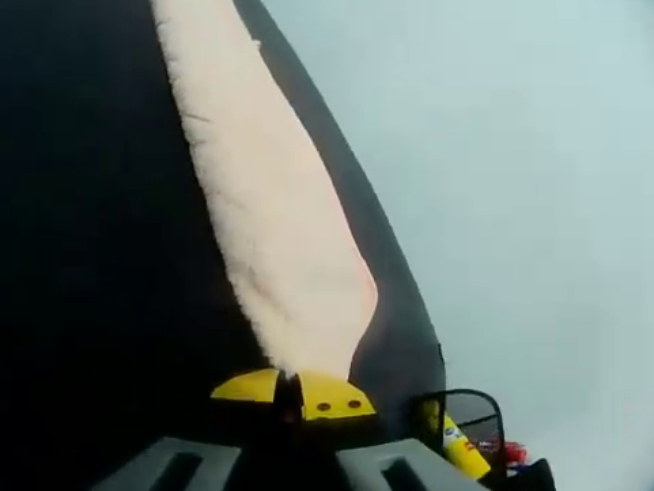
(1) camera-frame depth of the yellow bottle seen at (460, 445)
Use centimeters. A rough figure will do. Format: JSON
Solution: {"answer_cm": 20}
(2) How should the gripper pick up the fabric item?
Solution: Pinch an edge firmly and lift slowly.
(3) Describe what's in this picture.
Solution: A gripper with yellow tips is close to a dark fabric item with a fluffy cream strip, on a pale surface with a black mesh holder containing a yellow cylinder nearby.
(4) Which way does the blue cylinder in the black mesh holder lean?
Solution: It's yellow, not blue, and its top leans left.
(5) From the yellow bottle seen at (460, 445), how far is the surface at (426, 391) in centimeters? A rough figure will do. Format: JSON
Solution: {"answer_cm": 13}
